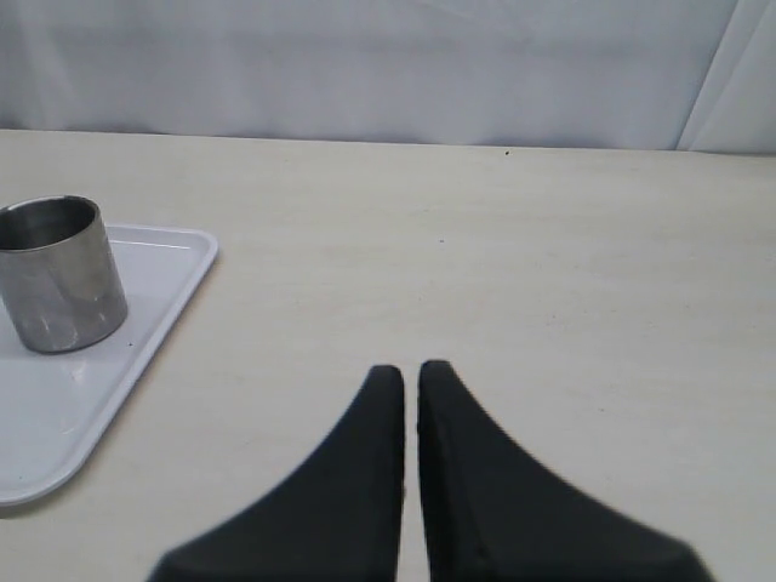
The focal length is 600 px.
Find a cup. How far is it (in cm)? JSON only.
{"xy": [56, 275], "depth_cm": 36.9}
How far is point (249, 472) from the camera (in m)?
0.32
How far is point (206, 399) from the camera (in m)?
0.36
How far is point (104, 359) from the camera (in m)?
0.39
